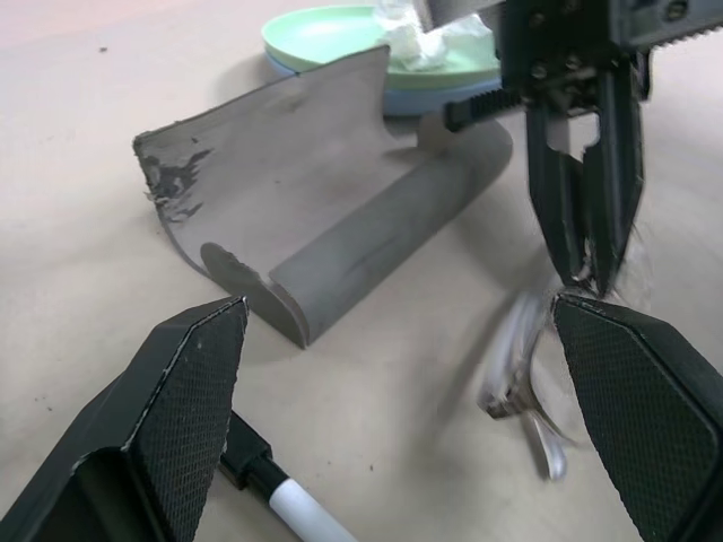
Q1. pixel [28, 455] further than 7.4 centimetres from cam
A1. yep

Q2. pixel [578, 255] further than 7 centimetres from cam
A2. yep

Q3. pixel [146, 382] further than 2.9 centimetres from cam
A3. yep

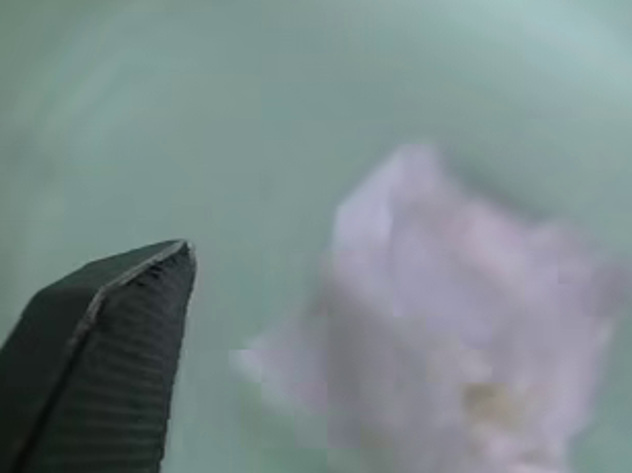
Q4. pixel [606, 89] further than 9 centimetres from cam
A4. yep

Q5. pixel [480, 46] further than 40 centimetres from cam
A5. nope

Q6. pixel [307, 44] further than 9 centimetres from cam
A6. yep

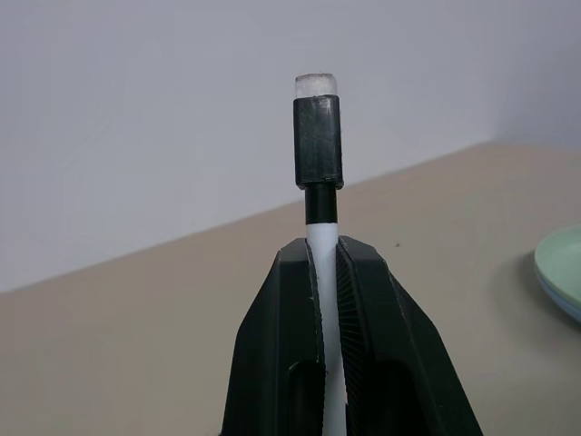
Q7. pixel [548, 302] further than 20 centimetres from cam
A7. yep

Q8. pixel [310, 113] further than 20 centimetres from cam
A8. nope

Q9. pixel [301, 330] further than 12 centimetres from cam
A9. nope

